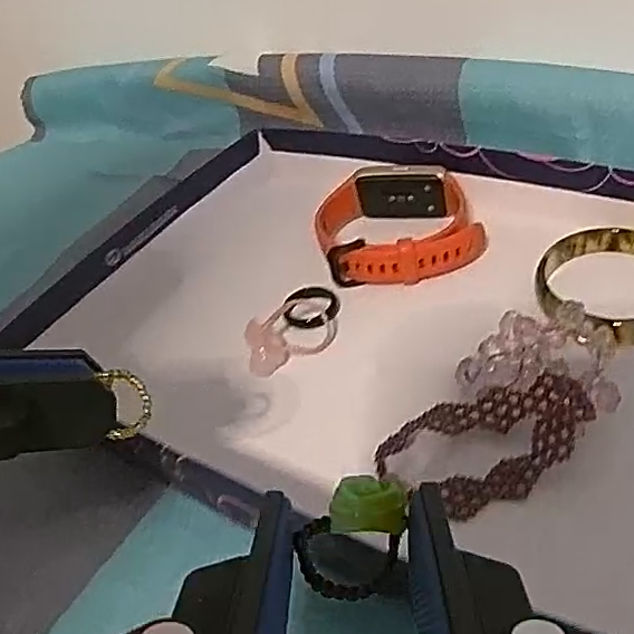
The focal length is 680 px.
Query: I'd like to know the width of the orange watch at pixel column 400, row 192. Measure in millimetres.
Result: 72
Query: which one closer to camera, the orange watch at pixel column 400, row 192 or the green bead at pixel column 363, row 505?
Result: green bead
